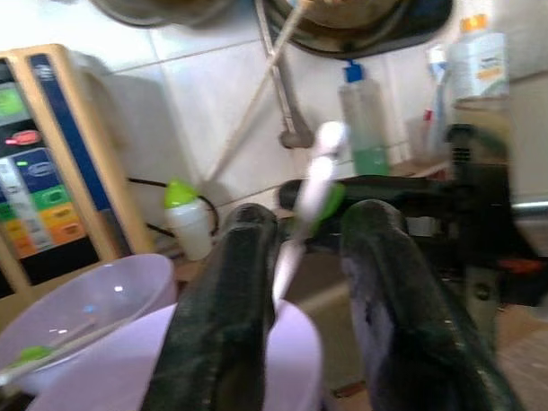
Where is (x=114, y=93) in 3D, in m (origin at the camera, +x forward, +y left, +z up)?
(0.516, 0.226, 0.159)

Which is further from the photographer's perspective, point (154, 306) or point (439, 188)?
point (154, 306)

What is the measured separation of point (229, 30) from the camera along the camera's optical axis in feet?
1.811

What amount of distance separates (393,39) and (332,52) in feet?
0.386

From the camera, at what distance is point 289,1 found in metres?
0.520

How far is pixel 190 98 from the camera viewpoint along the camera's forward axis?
55.0cm

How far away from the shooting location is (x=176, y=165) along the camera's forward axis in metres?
0.559

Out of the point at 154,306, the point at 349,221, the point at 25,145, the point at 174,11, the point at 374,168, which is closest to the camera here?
the point at 349,221

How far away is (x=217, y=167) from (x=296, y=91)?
183 mm

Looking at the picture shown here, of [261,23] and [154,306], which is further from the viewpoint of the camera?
[261,23]

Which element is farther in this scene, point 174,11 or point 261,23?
point 261,23

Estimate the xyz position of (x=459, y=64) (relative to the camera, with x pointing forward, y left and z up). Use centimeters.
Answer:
(62.5, -32.6, 24.9)

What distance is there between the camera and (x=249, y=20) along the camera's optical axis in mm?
558

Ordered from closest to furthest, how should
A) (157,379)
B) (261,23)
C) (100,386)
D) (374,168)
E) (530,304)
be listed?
(157,379), (530,304), (100,386), (261,23), (374,168)

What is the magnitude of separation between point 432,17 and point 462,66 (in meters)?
0.101

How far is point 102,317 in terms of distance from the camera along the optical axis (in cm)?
33.2

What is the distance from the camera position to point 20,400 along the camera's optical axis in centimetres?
25.4

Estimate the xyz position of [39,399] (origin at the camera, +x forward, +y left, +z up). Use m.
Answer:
(0.196, 0.124, -0.103)

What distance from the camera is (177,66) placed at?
21.17 inches

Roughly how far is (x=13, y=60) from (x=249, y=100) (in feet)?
1.030

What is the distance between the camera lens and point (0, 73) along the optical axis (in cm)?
33.7

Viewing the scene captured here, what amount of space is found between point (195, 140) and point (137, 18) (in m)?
0.182

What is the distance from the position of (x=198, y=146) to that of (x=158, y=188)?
8.8 centimetres
